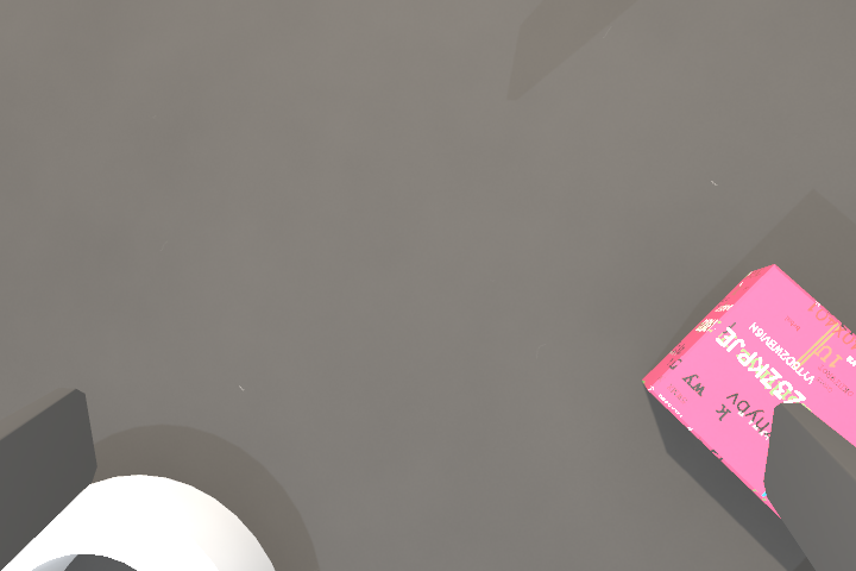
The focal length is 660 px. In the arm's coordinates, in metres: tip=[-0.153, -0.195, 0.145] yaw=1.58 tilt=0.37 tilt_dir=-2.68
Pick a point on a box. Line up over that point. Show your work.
Box: pixel (819, 371)
Going straight down, the gripper lands at: (513, 380)
Gap right in the picture ≈ 0.080 m
Gap up in the picture ≈ 0.007 m
Picture right, in the arm's axes = (cos(yaw), sin(yaw)) = (cos(1.58), sin(1.58)) = (-0.009, 1.000)
Picture up, in the arm's axes = (-sin(yaw), cos(yaw)) = (-1.000, -0.009)
Move = gap right × picture right + gap up × picture up = 0.080 × (-0.009, 1.000) + 0.007 × (-1.000, -0.009) = (-0.008, 0.080) m
Goal = tip + move = (-0.153, -0.195) + (-0.008, 0.080) = (-0.161, -0.115) m
Length of the move = √((-0.008)² + 0.080²) = 0.080 m
Lined up before the move (within 0.02 m)? 0.080 ≥ 0.02, so no
